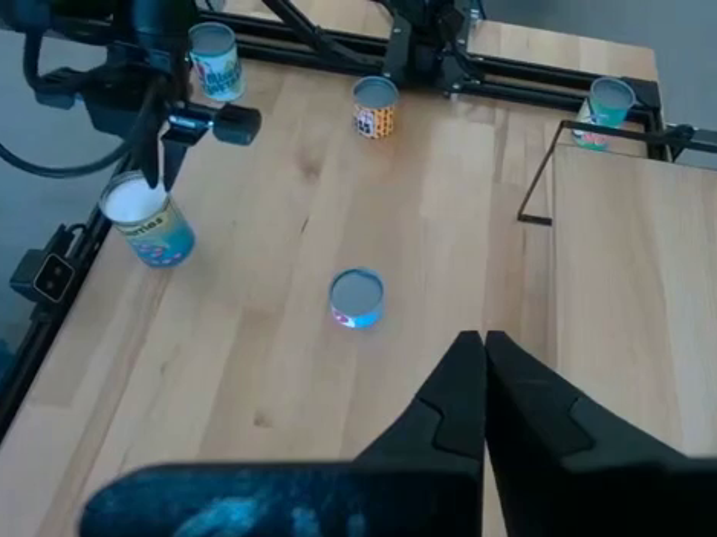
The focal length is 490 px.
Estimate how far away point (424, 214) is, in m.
0.67
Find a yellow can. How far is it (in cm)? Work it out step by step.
Pixel: (375, 91)
Endpoints: (376, 77), (376, 138)
Size in the image = 138 − 77 = 61 px
Actual size ≈ 8.4 cm
Depth = focal length × actual size ÷ size in the image = 490 × 8.4 ÷ 61 = 67.5 cm
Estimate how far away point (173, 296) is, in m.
0.58
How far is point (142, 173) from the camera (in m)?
0.49
